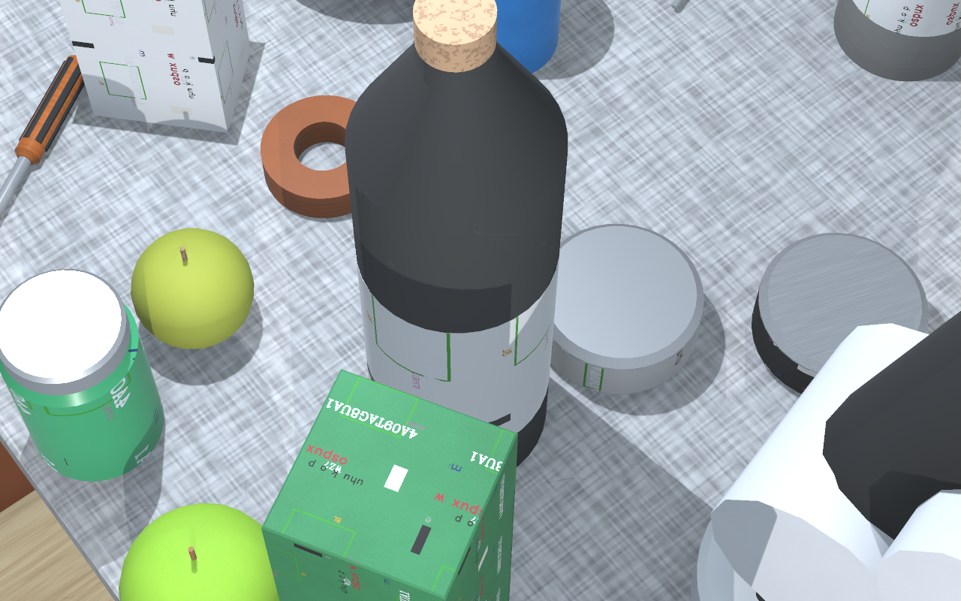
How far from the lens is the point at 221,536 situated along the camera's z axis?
2.618 feet

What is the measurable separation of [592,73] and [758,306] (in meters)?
0.187

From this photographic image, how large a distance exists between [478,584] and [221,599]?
0.479 feet

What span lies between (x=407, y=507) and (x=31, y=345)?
24.2 cm

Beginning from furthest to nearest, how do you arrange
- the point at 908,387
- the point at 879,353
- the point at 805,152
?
1. the point at 805,152
2. the point at 879,353
3. the point at 908,387

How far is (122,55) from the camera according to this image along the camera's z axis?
3.095 feet

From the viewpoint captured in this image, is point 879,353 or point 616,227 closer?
point 879,353

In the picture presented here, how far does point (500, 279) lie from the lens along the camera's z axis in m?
0.720

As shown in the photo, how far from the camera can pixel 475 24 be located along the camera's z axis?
0.635m

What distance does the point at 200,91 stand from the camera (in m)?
0.960

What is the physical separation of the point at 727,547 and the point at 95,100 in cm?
44.7

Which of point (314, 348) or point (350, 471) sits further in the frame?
point (314, 348)

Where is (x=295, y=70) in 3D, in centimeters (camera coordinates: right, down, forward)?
(-10.4, -12.9, 101.3)

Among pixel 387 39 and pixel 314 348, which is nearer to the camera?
pixel 314 348

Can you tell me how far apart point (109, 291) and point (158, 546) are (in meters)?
0.118

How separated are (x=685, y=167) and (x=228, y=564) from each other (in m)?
0.349

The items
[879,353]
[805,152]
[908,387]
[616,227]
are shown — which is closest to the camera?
[908,387]

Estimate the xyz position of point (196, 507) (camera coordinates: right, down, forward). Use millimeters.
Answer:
(-129, 94, 815)

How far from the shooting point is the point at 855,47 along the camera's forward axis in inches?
39.73

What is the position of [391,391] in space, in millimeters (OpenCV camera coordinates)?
(-33, 34, 669)

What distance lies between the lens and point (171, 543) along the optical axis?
31.33 inches

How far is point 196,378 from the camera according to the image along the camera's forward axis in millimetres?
915

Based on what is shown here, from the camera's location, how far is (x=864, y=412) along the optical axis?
66.9cm
